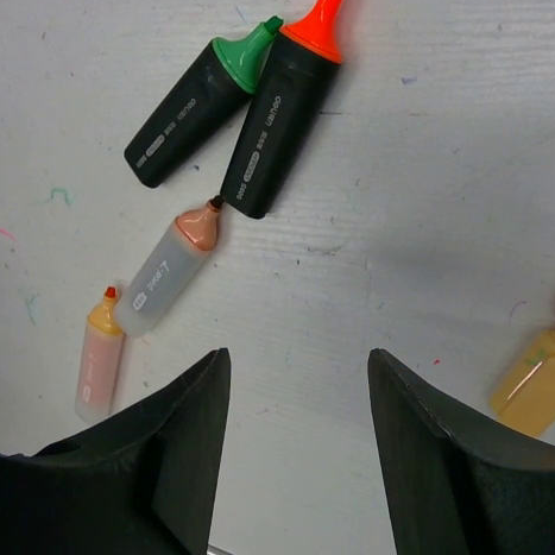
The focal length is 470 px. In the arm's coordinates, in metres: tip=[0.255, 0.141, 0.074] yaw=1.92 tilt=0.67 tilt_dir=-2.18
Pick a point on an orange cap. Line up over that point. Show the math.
Orange cap: at (313, 31)
Where the gripper would land: (361, 272)
Offset right in the image ≈ -0.018 m
Offset up in the image ≈ 0.094 m
Image right, in the arm's axes = (cos(yaw), sin(yaw)) = (cos(1.92), sin(1.92)) = (-0.342, 0.940)
Image up, in the arm's axes = (-sin(yaw), cos(yaw)) = (-0.940, -0.342)
Move = offset right * image right + offset up * image up = -0.018 * (-0.342, 0.940) + 0.094 * (-0.940, -0.342) = (-0.082, -0.049) m
New position = tip + move = (0.255, 0.141) + (-0.082, -0.049) = (0.173, 0.092) m
Distance to move = sqrt((-0.082)^2 + (-0.049)^2) = 0.096 m
Lined up before moving (within 0.02 m)? 0.096 >= 0.02, so no
